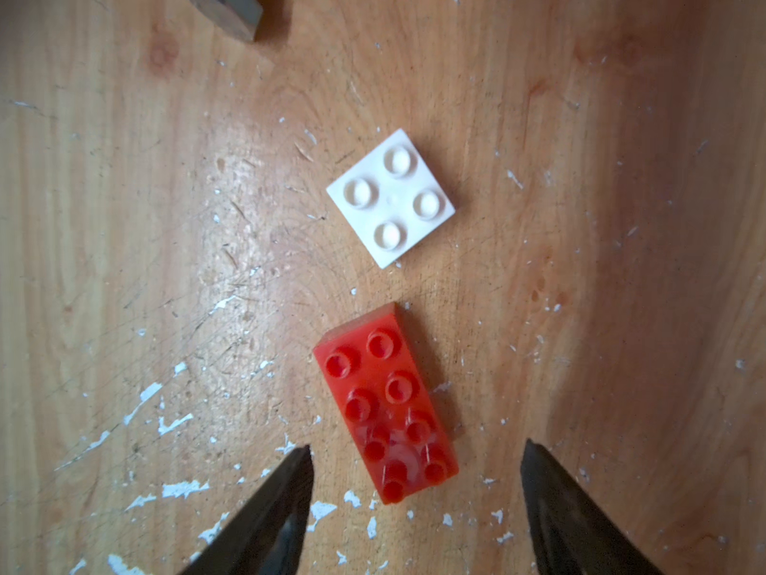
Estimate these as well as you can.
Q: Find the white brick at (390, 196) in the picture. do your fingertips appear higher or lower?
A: In the picture, the fingertips appear lower than the white brick at (390, 196).
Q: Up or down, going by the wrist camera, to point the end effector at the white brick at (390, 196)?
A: It has to go up to point at the white brick at (390, 196).
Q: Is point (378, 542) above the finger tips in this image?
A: No.
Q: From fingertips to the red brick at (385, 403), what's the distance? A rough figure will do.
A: Approximately 1 inch.
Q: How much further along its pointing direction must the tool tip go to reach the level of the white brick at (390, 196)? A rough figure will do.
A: Close to 2 inches.
